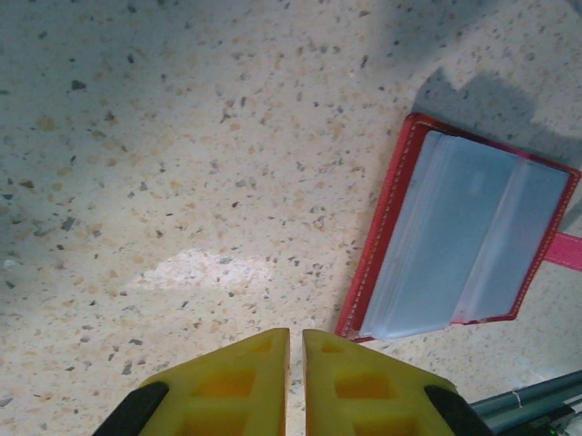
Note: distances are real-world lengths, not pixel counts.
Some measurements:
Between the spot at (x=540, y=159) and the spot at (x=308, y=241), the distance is 14.8 centimeters.
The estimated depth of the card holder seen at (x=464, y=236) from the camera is 16.6 centimeters.
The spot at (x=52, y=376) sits 10.4 centimeters from the camera.
